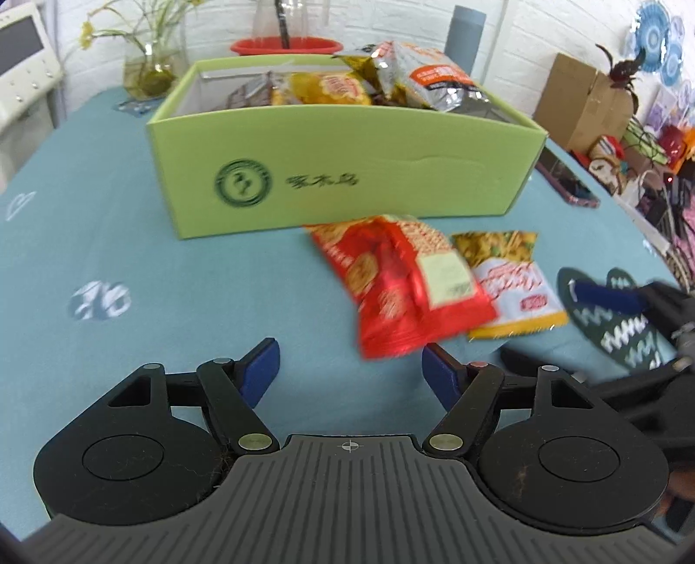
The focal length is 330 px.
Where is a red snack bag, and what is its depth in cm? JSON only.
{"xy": [416, 292], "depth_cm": 16.4}
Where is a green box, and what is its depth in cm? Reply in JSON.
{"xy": [247, 169], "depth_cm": 17.9}
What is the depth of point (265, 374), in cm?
12.3
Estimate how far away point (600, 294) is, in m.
0.172
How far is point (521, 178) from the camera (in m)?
0.242
